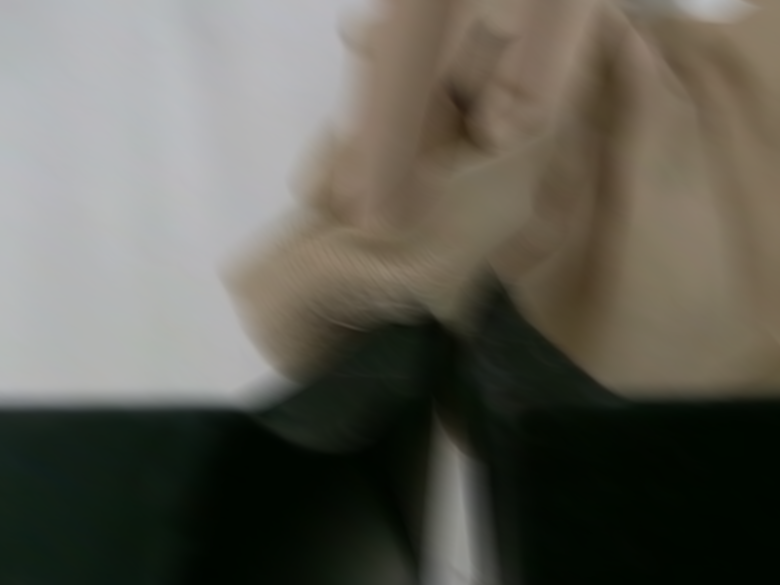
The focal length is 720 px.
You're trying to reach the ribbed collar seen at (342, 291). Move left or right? Left
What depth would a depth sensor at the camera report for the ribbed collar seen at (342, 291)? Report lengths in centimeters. 11.2 cm
